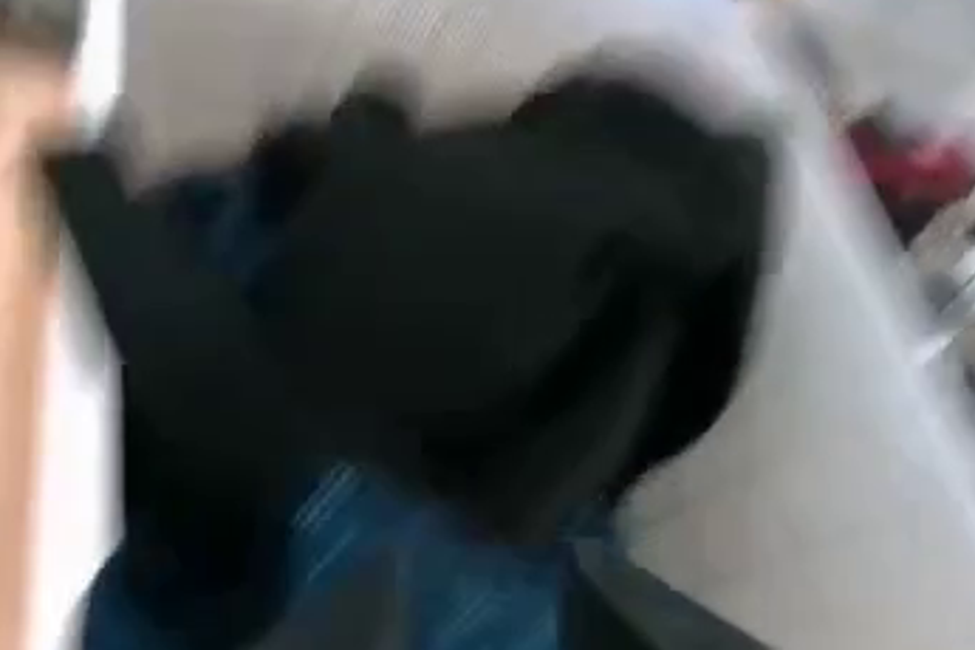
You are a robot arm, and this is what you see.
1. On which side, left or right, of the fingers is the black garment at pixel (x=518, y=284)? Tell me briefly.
Right, I think.
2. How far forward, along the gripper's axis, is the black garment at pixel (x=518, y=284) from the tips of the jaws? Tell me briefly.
Approximately 13.5 cm.
